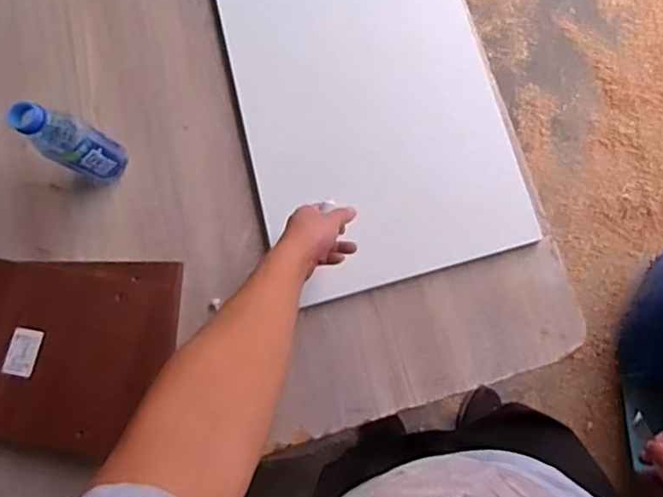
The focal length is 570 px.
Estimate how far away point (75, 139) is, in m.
0.77
